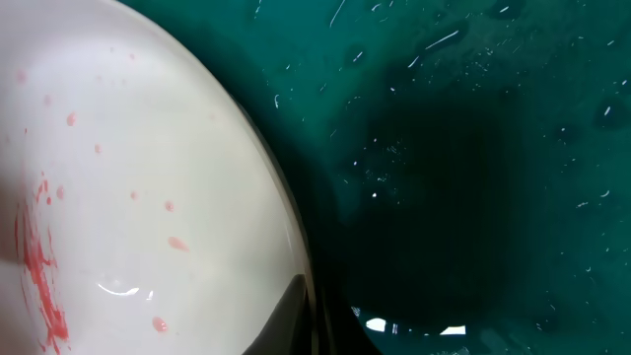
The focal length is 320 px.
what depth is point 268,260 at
10.4 centimetres.

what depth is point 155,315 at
12.3 centimetres.

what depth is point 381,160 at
8.8 centimetres.

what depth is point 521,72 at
7.4 centimetres.

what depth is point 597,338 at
7.9 centimetres.

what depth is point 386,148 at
8.7 centimetres.

